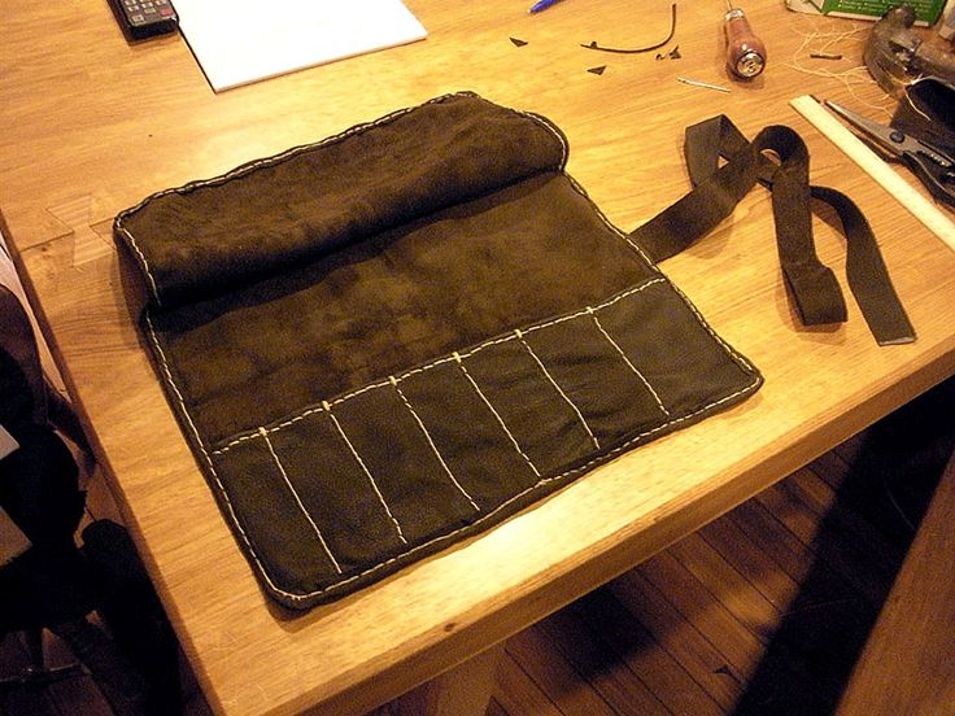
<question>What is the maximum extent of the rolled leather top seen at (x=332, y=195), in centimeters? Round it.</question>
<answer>35cm</answer>
